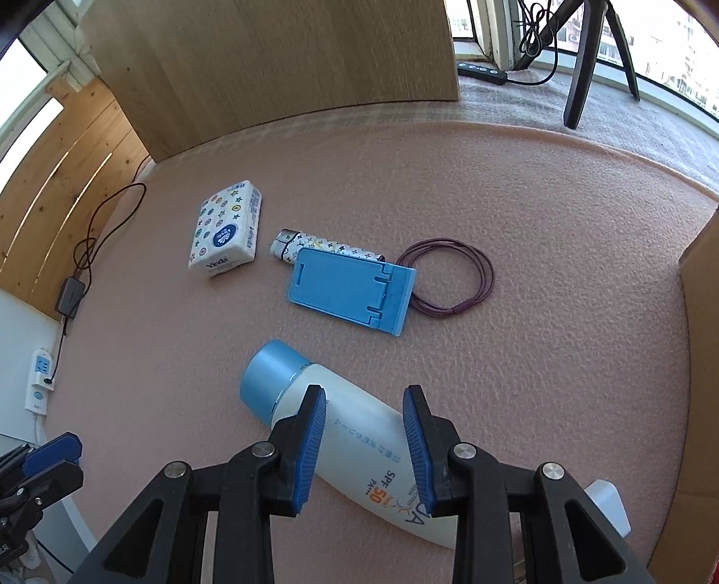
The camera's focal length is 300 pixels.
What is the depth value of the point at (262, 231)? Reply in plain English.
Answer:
23.2 centimetres.
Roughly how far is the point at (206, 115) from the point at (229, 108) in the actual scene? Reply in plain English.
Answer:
approx 5.0 centimetres
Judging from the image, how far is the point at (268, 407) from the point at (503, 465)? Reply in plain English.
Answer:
Just about 10.8 centimetres.
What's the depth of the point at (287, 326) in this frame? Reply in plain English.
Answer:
Close to 18.2 centimetres.
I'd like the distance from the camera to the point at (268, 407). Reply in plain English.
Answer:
About 13.2 centimetres from the camera.
